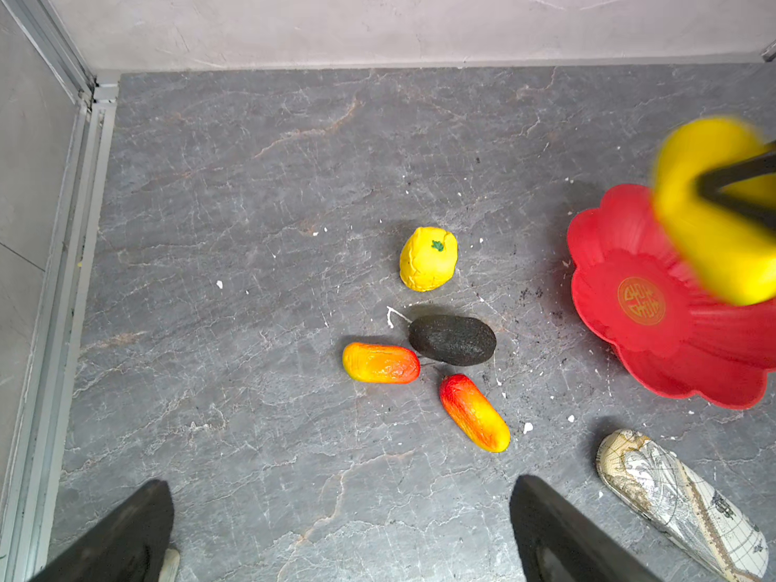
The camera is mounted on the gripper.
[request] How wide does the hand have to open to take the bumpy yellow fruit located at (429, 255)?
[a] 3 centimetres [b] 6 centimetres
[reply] b
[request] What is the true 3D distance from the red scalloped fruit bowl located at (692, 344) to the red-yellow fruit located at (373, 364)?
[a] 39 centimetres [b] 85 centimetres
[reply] a
